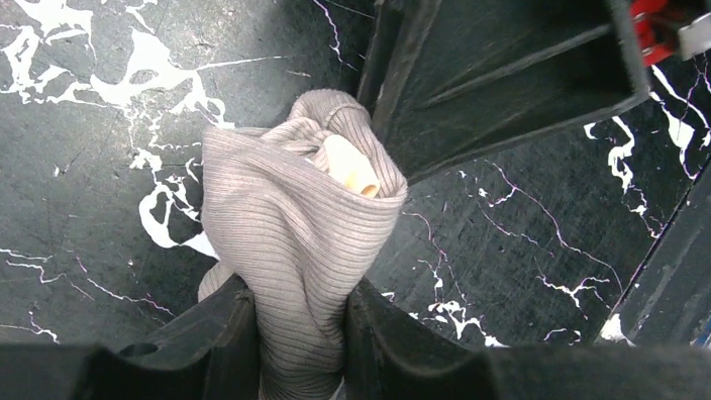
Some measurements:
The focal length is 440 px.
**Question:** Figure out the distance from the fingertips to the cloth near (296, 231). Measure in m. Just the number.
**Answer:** 0.037

